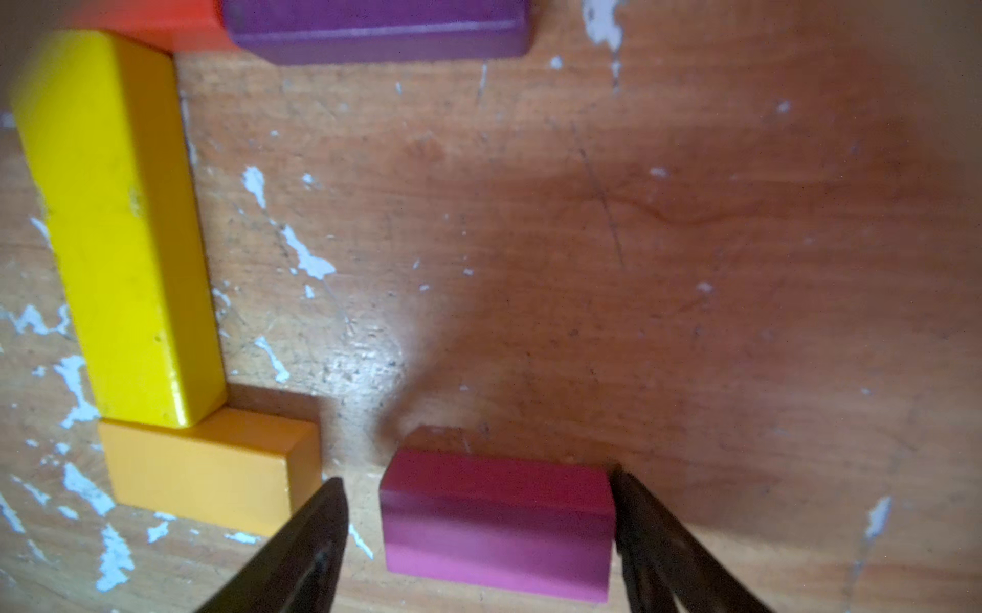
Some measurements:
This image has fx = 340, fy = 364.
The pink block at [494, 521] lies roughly 0.009 m from the fingertips.
